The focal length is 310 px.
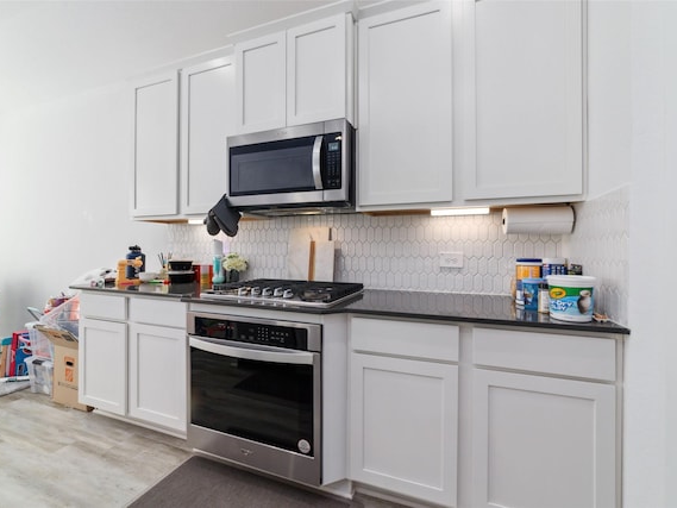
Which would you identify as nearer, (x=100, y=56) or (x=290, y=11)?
(x=290, y=11)

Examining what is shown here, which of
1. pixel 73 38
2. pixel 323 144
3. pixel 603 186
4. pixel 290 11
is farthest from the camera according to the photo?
pixel 73 38

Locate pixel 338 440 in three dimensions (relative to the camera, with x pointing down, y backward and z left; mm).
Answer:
(897, -1504, -4)

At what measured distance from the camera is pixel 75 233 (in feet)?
11.5

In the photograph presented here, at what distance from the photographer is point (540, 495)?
118 centimetres

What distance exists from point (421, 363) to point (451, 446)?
1.18 ft

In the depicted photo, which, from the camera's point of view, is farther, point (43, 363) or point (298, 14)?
point (43, 363)

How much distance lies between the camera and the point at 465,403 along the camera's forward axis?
4.25ft

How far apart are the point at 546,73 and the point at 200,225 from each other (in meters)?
2.59

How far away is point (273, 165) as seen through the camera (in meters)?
1.90

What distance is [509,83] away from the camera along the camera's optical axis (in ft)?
4.78

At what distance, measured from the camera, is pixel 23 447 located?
6.65ft

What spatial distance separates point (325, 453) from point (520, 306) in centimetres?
115

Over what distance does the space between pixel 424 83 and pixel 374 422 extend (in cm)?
171

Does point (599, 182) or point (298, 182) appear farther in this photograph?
point (298, 182)

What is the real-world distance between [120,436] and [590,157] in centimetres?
310

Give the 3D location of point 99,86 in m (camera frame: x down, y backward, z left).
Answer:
(-1.72, -3.34, 2.44)

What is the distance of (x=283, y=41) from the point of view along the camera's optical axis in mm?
1889

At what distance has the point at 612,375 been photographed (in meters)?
1.07

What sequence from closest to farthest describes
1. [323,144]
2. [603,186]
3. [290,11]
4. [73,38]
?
1. [603,186]
2. [323,144]
3. [290,11]
4. [73,38]

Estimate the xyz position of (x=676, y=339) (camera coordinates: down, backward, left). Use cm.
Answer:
(25, -88, -100)

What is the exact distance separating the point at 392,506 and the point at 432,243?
1393mm

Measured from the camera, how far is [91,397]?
2.29m
